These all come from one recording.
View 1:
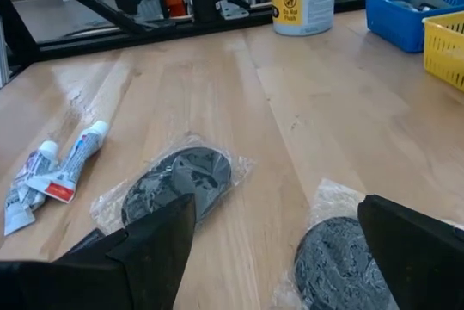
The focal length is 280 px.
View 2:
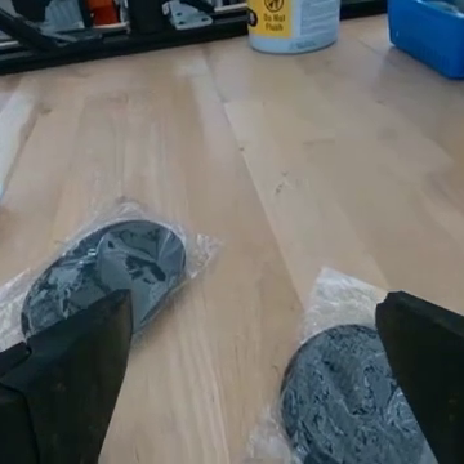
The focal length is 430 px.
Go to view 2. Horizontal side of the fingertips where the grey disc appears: right
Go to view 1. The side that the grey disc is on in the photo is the right.
